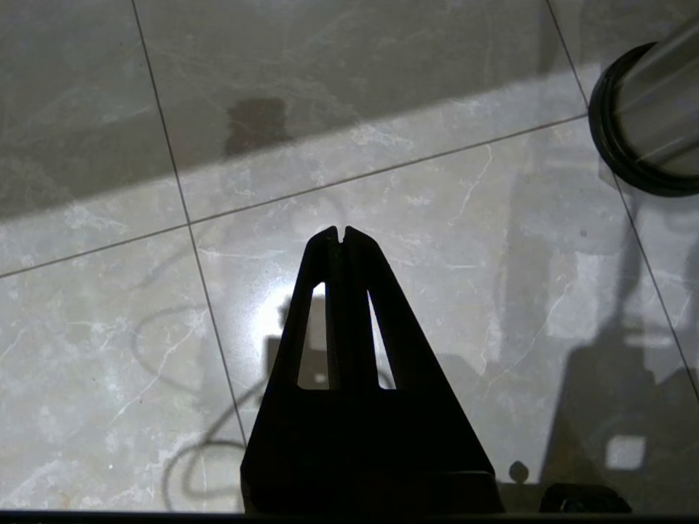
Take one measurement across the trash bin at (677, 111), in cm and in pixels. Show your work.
Actual size: about 22.3 cm
Endpoints: (677, 29), (677, 196)
Size in pixels = 196 - 29 = 167 px
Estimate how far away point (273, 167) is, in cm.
68.6
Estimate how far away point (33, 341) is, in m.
0.653
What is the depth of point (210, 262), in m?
0.666
